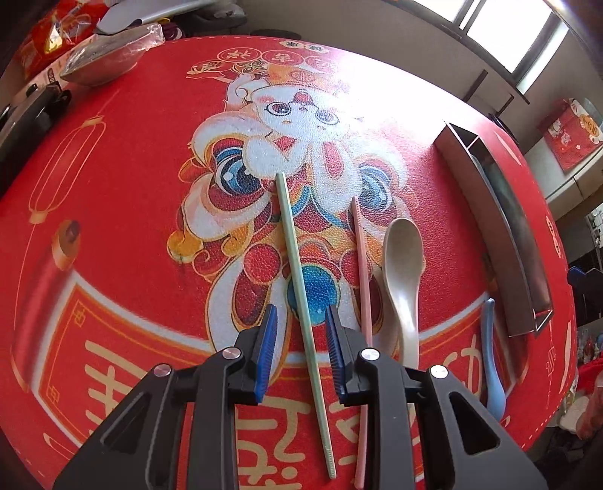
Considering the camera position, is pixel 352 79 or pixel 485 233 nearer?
pixel 485 233

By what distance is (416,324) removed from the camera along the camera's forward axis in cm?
13.4

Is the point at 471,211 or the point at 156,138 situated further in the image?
the point at 471,211

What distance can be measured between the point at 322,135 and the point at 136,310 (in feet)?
0.714

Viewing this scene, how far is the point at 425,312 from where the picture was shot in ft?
0.514

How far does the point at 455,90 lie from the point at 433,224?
146.4 centimetres

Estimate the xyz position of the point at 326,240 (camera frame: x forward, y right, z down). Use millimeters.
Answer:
(163, 19, -7)

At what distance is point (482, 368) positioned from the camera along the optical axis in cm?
14.6

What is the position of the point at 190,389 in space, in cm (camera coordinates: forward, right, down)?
(6.5, -3.8, 4.9)

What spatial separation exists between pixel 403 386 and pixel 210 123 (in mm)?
242

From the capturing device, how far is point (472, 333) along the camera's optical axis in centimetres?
15.8

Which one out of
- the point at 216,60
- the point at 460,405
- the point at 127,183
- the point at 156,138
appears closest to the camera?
the point at 460,405

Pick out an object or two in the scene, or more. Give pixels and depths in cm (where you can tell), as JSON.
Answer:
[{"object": "blue spoon", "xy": [490, 362]}, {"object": "pink chopstick", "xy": [361, 264], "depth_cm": 15.6}, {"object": "beige spoon", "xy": [403, 256], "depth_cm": 15.5}, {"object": "green chopstick", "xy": [297, 259], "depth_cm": 14.8}, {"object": "steel utensil tray", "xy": [505, 222]}, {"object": "foil-covered dish", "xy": [101, 56]}]

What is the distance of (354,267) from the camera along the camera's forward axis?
0.523 feet

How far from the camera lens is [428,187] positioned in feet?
0.701

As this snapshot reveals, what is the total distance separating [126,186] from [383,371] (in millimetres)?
212

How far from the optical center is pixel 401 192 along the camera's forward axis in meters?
0.200

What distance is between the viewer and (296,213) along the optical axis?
0.548 feet
